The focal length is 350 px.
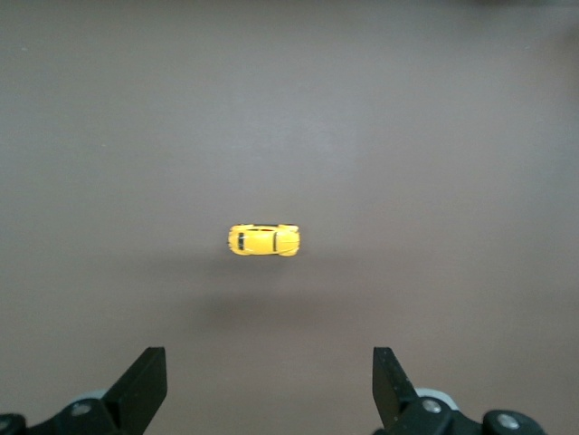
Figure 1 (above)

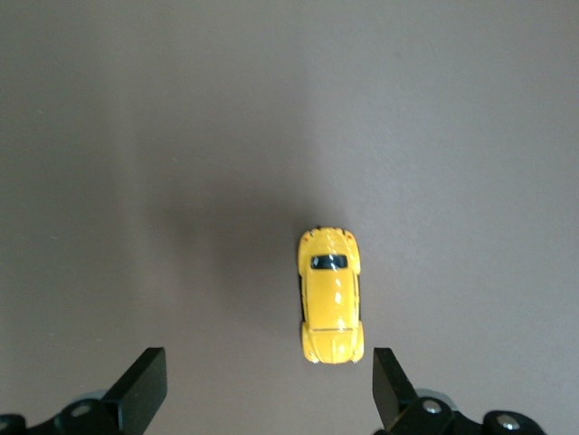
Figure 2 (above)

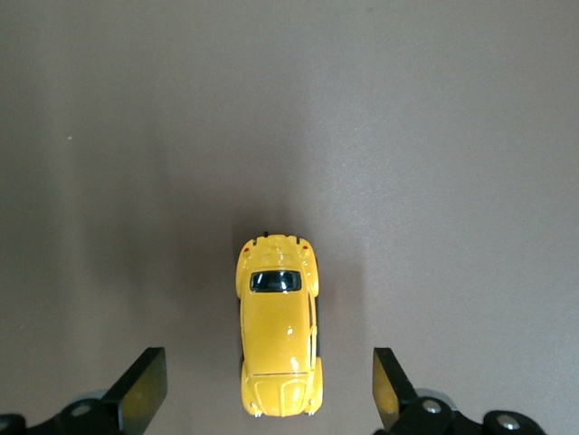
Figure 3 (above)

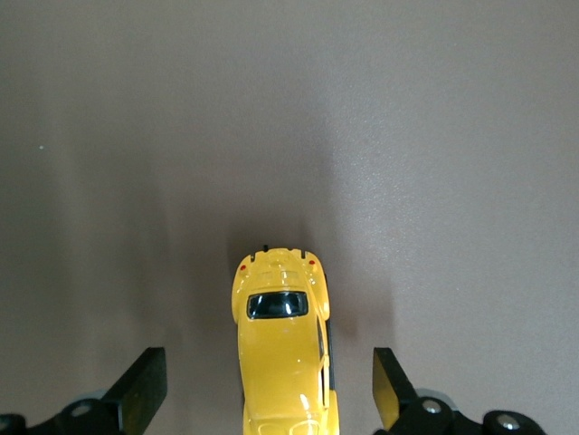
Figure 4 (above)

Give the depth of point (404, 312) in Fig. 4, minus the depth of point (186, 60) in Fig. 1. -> -13.3 inches
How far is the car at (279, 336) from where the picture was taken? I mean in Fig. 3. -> around 7.1 inches
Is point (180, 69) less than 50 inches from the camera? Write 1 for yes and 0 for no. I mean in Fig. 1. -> 1
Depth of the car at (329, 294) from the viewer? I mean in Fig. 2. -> around 9.9 inches
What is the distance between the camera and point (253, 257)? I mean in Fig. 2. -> around 11.2 inches
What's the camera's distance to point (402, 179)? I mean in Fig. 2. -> around 10.5 inches
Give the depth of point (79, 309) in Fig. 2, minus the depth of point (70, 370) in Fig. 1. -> -9.7 inches
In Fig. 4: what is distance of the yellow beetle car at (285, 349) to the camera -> around 6.0 inches
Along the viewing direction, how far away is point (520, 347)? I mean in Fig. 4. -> around 7.0 inches
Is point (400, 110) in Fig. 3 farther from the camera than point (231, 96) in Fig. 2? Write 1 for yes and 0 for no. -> 0
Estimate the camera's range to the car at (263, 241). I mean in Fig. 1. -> around 20.3 inches
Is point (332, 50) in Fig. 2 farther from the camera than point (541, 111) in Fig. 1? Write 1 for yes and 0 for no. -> 0
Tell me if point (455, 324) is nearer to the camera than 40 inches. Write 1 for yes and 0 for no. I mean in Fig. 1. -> 1
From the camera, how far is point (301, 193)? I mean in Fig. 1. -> around 21.5 inches
